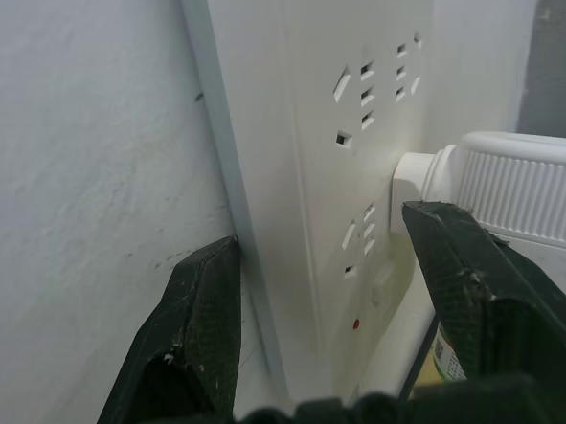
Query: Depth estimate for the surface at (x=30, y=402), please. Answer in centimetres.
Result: Roughly 7.7 centimetres from the viewpoint.
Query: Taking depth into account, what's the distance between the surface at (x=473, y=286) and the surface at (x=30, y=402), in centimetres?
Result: Roughly 8.9 centimetres.
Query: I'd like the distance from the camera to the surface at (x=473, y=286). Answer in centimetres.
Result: Roughly 6.4 centimetres.
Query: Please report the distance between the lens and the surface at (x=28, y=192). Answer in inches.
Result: Roughly 2.7 inches from the viewpoint.
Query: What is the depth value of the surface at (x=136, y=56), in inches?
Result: It's 3.0 inches away.
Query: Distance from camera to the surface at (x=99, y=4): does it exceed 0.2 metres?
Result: Nope
